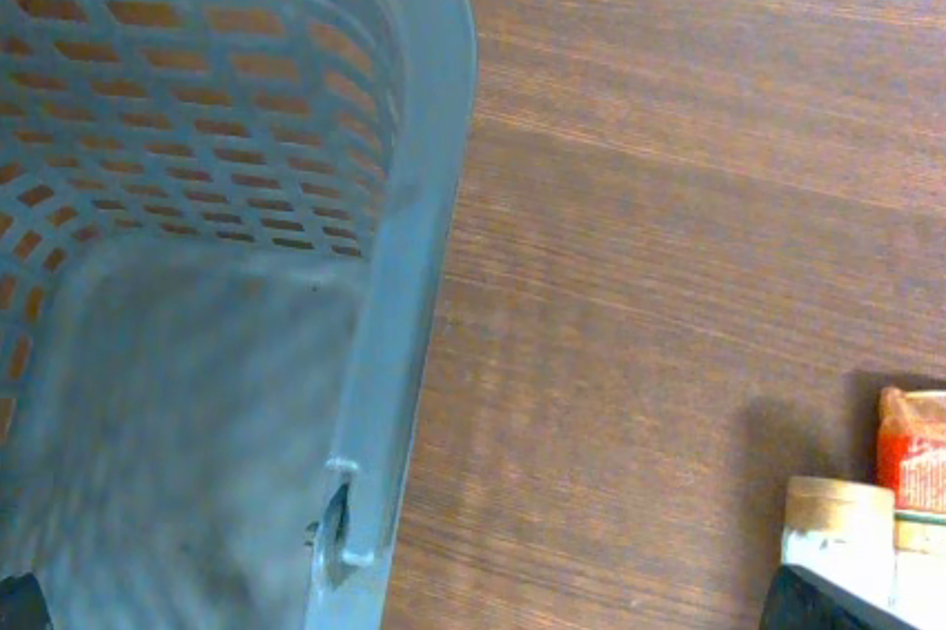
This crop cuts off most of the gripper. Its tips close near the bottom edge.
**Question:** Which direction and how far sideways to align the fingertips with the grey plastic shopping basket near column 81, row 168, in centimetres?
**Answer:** 16.5 cm to the left

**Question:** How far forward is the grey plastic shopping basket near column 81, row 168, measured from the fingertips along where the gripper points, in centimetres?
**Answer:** 29.1 cm

